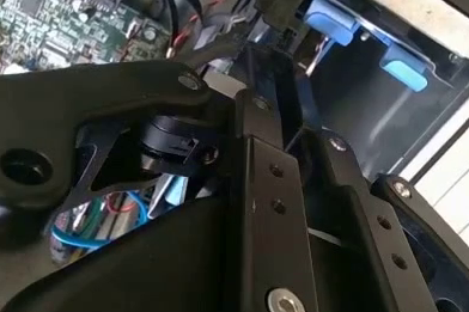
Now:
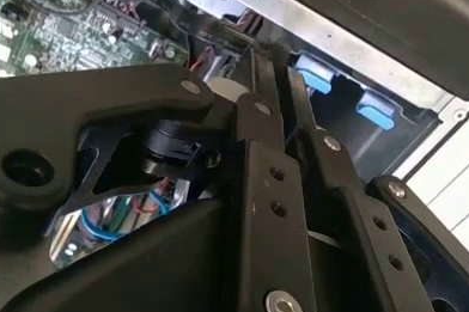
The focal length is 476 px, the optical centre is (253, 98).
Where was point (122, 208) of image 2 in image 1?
[96, 213]
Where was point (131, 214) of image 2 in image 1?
[108, 217]
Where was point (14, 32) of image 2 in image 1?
out of view
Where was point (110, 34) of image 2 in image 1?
[81, 12]
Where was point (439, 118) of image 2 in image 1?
out of view
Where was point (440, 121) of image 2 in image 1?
out of view
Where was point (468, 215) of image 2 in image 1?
out of view
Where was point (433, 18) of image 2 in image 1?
out of view
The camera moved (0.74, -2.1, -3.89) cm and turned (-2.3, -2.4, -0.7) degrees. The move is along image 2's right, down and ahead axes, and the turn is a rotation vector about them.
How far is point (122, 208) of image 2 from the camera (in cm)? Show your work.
Same point in image 1: (96, 213)
Lens distortion: small
Without the rotation = (96, 213) rotated by (2.3, 2.4, 0.7) degrees = (118, 190)
Disparity in y = 190 - 208 = -18 px
Pixels from centre = 190 - 98 = 92 px
Depth = (focal length * move down - pixels from centre * move ahead) / disparity = (476 * (-2.1) - 92 * (-3.89)) / (-18) = (-999.6 - (-357.88)) / (-18) = -641.72 / (-18) = 35.7 cm
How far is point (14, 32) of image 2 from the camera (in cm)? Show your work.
Same point in image 1: out of view, so can't triangulate
Estimated depth: about 33.9 cm
